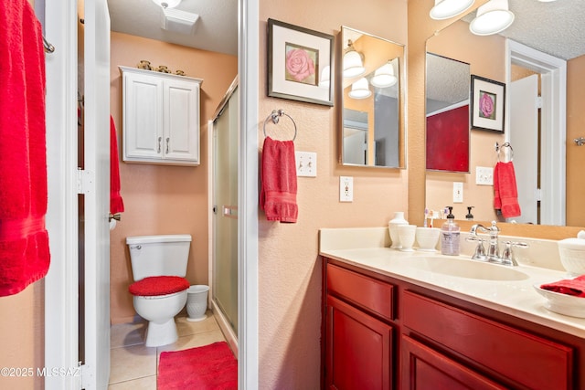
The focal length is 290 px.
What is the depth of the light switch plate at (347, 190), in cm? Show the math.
Opposite edges: (346, 176), (346, 202)
True span ≈ 14.4 cm
Span in the image = 202 - 176 = 26 px
Distance = focal length * true span / span in the image = 290 * 14.4 / 26 = 160.6 cm
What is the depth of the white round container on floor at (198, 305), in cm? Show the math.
Opposite edges: (198, 284), (195, 321)
True span ≈ 32.9 cm
Span in the image = sqrt((198 - 195)^2 + (321 - 284)^2) = 37 px
Distance = focal length * true span / span in the image = 290 * 32.9 / 37 = 257.9 cm
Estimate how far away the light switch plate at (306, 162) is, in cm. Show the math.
Opposite edges: (306, 151), (306, 177)
True span ≈ 13.2 cm
Span in the image = 177 - 151 = 26 px
Distance = focal length * true span / span in the image = 290 * 13.2 / 26 = 147.2 cm
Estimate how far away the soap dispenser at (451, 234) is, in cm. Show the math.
Opposite edges: (450, 206), (450, 255)
True span ≈ 24.0 cm
Span in the image = 255 - 206 = 49 px
Distance = focal length * true span / span in the image = 290 * 24.0 / 49 = 142.0 cm
